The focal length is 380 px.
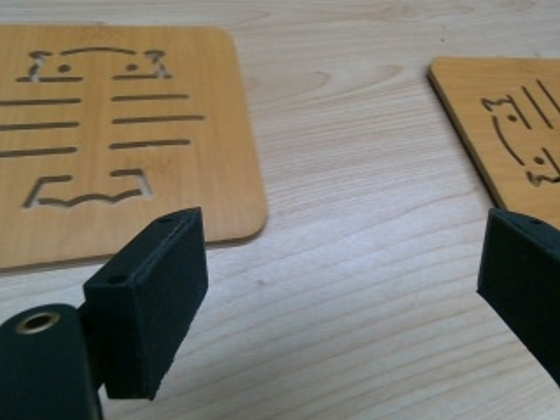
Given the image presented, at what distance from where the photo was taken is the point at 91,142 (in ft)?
0.566

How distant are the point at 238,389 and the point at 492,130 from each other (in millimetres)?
182

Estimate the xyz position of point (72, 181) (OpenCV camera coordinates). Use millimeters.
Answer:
(-85, -12, 162)

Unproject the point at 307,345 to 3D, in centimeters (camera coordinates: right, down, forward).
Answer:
(1.0, 4.9, 13.8)

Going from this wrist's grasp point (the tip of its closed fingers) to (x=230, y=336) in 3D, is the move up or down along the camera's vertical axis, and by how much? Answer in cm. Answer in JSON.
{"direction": "down", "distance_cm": 3.8}

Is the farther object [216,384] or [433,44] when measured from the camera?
[433,44]

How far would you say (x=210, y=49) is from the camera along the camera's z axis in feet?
0.705

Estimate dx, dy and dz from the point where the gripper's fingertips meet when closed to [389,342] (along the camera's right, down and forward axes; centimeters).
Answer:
(2.4, 4.3, 2.9)

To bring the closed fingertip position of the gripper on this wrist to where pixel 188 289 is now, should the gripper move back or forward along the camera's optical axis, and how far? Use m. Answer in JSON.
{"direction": "back", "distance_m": 0.027}

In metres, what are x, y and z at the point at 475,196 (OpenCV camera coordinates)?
(0.098, -0.007, 0.184)

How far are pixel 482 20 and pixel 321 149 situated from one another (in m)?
0.194

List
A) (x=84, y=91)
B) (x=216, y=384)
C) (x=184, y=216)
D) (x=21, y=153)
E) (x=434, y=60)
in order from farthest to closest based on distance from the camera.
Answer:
(x=434, y=60) > (x=84, y=91) > (x=21, y=153) > (x=216, y=384) > (x=184, y=216)

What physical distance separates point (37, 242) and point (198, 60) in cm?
12.1

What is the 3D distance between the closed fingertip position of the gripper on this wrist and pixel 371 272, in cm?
5.2

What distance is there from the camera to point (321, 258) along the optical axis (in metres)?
0.157

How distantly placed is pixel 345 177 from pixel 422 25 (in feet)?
0.508

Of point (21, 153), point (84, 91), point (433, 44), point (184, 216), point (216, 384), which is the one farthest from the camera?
point (433, 44)

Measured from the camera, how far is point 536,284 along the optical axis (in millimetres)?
73

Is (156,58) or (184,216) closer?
(184,216)

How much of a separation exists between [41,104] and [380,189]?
16.2 centimetres

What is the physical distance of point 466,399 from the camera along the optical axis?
0.133 meters

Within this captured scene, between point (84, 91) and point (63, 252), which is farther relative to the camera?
point (84, 91)

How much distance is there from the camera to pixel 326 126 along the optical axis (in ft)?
0.645

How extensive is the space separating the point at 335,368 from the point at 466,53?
0.740 feet

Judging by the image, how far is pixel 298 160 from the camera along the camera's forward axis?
0.183 meters

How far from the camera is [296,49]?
0.746 feet

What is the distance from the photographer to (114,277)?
6.9 centimetres
